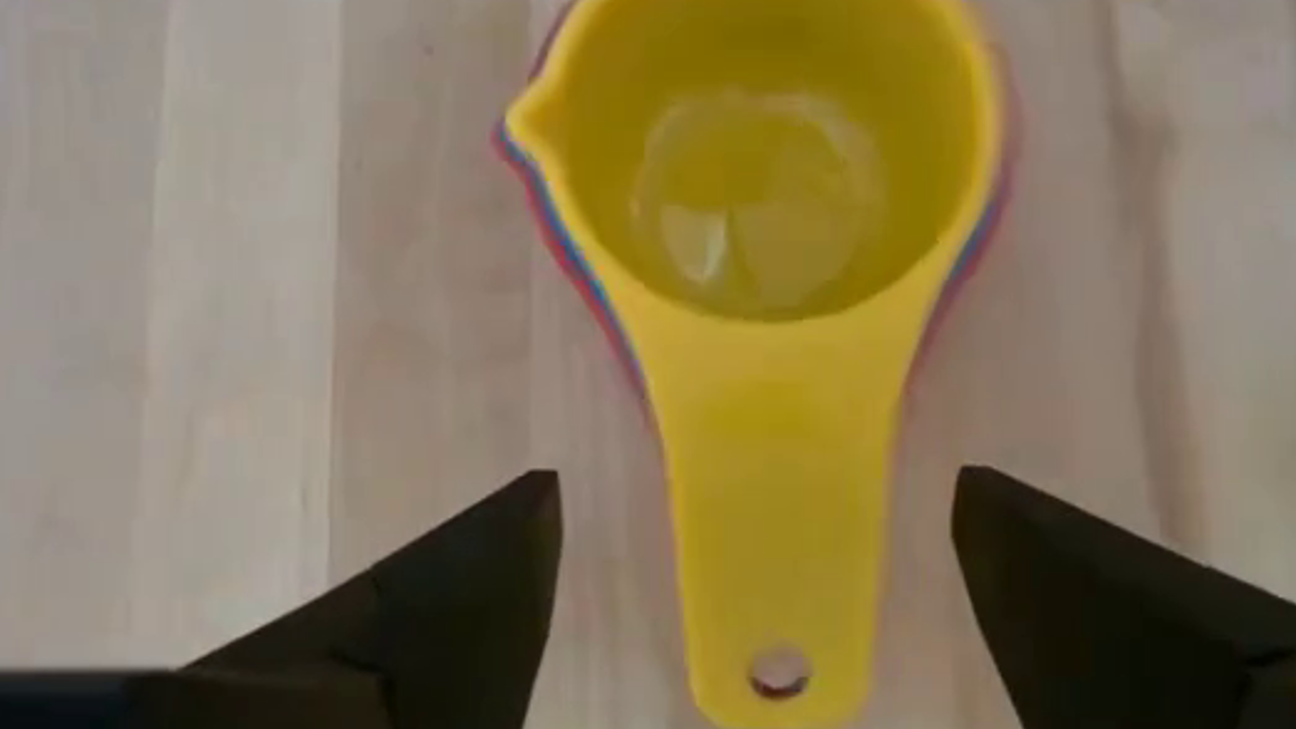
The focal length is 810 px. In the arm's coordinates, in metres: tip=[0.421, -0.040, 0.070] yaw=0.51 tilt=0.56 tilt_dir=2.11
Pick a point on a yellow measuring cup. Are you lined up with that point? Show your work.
Yellow measuring cup: pixel (752, 132)
Where the gripper would land: (757, 522)
Offset right in the picture ≈ 0.002 m
Offset up in the picture ≈ 0.084 m
Picture right, in the arm's axes = (cos(yaw), sin(yaw)) = (cos(0.51), sin(0.51)) = (0.873, 0.488)
Picture up, in the arm's axes = (-sin(yaw), cos(yaw)) = (-0.488, 0.873)
Move = offset right × picture right + offset up × picture up = 0.002 × (0.873, 0.488) + 0.084 × (-0.488, 0.873) = (-0.039, 0.074) m
New position = tip + move = (0.421, -0.040) + (-0.039, 0.074) = (0.382, 0.034) m
Length of the move = √((-0.039)² + 0.074²) = 0.084 m
Lined up (within 0.02 m)? 0.084 ≥ 0.02, so no
